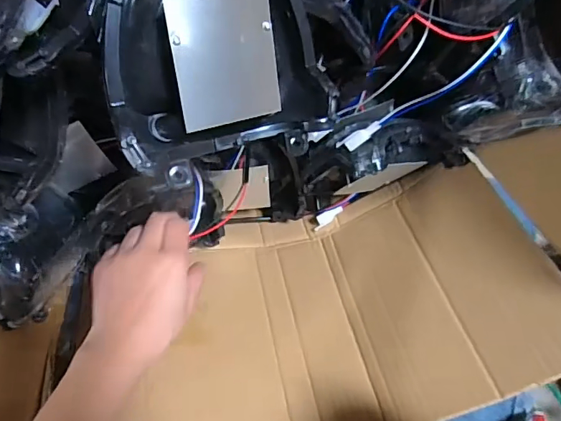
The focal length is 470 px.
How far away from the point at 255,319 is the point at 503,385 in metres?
0.21

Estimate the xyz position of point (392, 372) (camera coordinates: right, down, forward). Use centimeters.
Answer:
(9.2, 13.7, 42.0)

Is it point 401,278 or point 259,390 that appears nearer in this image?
point 259,390

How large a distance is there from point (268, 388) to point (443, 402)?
0.457 feet

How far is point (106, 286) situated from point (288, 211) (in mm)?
256

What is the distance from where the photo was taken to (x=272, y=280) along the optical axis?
0.50 meters

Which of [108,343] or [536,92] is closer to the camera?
[108,343]

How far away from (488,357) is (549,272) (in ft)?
0.26

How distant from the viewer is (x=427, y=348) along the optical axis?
16.45 inches

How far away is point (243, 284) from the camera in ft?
1.64

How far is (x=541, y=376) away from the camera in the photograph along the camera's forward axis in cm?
36.2

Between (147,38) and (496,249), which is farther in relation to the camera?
(496,249)

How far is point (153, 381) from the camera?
40.2 centimetres

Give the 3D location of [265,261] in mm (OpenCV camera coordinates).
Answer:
(-18, 55, 519)

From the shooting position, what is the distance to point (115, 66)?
0.24m

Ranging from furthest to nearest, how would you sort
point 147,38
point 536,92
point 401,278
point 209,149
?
point 401,278 > point 536,92 > point 209,149 > point 147,38

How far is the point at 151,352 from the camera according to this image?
315mm

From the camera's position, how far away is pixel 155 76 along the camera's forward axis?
0.887ft

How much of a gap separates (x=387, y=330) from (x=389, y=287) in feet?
0.14

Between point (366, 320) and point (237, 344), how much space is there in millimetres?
122

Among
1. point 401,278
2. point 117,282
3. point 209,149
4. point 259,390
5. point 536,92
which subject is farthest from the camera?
point 401,278

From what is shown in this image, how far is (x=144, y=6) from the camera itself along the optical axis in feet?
0.84

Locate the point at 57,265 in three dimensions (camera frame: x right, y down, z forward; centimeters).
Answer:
(-19.2, 4.7, 38.6)
